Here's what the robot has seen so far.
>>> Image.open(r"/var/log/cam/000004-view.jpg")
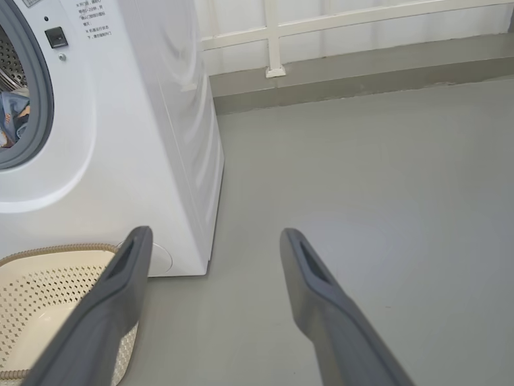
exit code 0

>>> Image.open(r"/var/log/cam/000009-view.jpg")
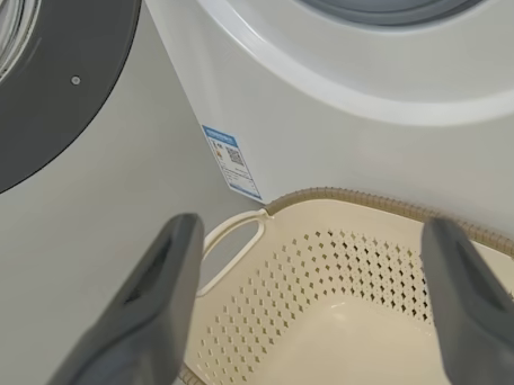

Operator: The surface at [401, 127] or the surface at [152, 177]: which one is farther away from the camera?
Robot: the surface at [152, 177]
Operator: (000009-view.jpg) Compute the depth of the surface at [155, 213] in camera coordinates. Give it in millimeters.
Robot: 797 mm
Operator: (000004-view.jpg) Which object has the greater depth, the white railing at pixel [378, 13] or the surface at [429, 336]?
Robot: the white railing at pixel [378, 13]
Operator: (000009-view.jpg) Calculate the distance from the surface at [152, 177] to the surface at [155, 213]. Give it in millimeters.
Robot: 93 mm
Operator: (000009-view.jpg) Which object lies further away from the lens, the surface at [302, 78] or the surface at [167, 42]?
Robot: the surface at [167, 42]
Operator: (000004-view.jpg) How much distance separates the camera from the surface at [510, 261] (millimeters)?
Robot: 557 mm
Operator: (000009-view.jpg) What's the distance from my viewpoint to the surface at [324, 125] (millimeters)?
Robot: 498 mm
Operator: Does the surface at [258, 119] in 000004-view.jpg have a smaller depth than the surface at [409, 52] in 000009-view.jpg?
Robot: no
